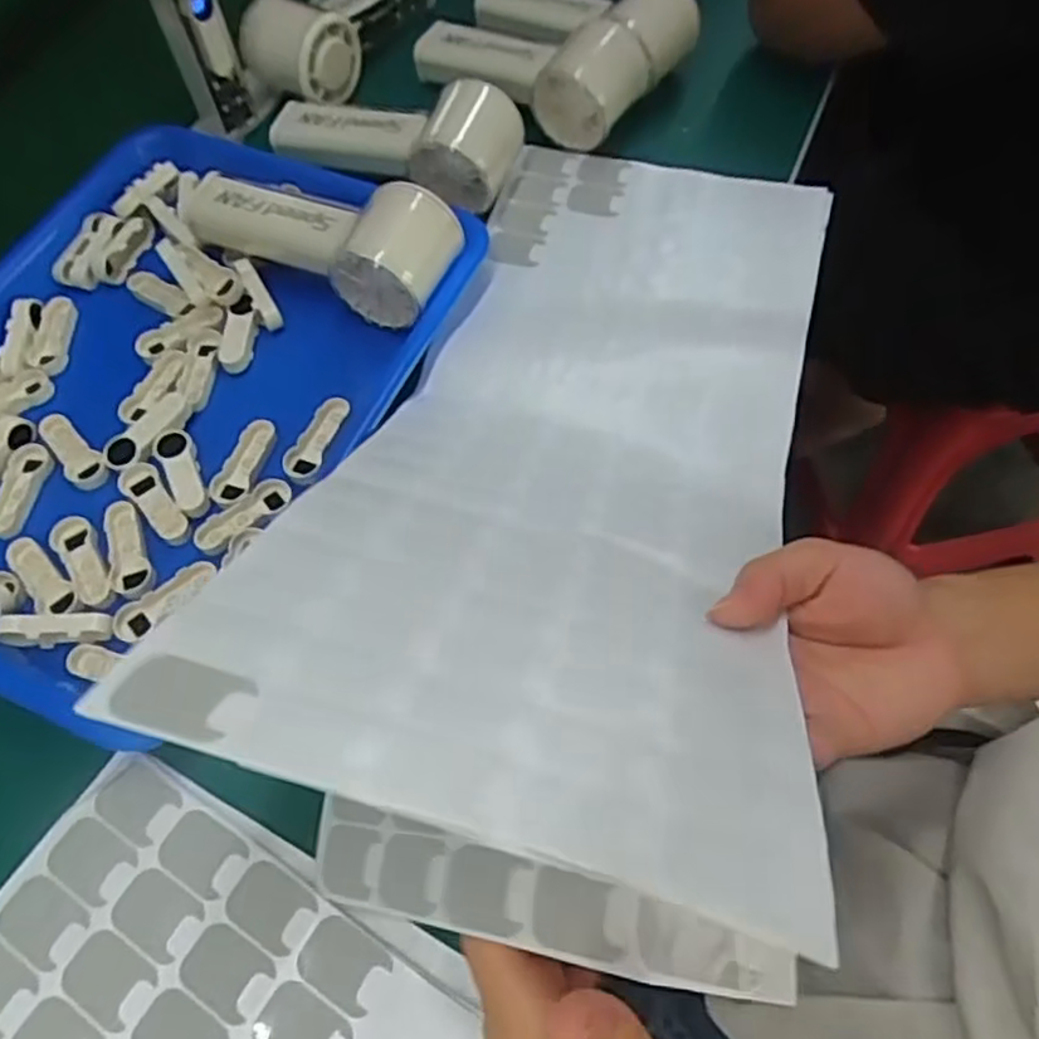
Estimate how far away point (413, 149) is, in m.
0.468
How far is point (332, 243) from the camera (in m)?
0.432
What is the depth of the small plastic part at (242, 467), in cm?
41.5
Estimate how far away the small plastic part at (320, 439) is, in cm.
41.8
